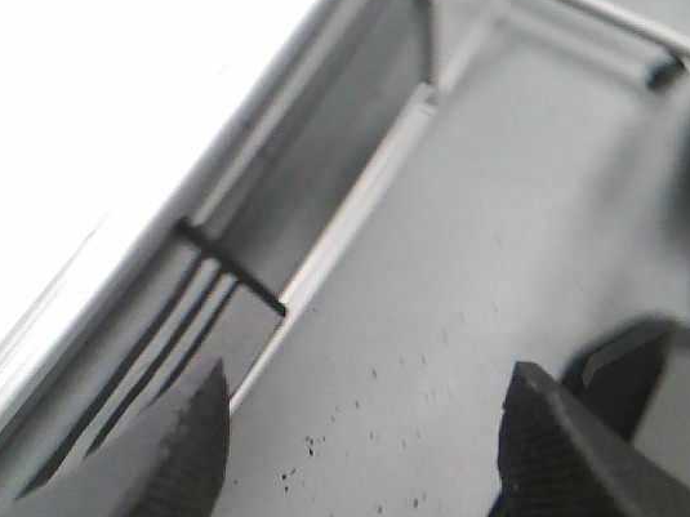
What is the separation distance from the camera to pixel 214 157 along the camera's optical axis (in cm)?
30.3

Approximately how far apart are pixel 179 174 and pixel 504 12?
1071mm

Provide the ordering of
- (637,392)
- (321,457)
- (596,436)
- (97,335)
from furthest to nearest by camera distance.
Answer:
(321,457)
(637,392)
(97,335)
(596,436)

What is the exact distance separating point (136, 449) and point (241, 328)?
469mm

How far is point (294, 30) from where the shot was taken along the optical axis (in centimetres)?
29.1

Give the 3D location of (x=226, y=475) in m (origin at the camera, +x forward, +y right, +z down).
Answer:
(1.015, -0.182, 0.333)

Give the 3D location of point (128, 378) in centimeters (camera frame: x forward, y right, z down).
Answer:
(41.0, -13.5, 7.5)

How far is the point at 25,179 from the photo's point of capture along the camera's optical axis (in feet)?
0.79

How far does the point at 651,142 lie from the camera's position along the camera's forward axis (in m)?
1.09

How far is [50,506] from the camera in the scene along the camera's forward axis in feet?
0.23

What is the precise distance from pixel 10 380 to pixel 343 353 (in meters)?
0.81

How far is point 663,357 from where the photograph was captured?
0.88 meters

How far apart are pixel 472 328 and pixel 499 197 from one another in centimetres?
23.3

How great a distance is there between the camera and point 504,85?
1.15 metres

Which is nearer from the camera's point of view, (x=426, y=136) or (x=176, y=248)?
(x=176, y=248)

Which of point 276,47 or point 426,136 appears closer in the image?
point 276,47

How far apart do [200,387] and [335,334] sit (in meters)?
0.96

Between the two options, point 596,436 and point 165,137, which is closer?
point 596,436

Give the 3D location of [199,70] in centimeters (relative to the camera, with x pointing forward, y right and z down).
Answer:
(27.2, -6.2, -8.1)

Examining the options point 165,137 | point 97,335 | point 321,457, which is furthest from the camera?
point 321,457

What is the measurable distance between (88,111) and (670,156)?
1069 mm

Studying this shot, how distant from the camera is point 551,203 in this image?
1.08 metres

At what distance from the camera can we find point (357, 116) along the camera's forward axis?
1162 mm
